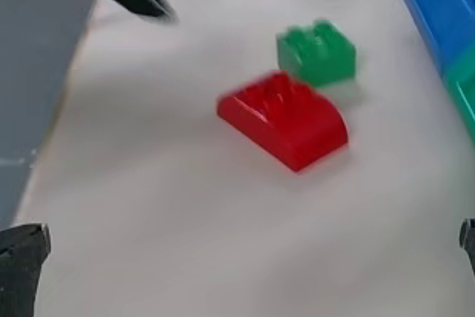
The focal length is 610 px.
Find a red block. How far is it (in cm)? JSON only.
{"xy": [277, 111], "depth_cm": 27.9}
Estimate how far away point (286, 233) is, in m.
0.24
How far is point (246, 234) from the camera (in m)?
0.24
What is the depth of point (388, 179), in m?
0.26
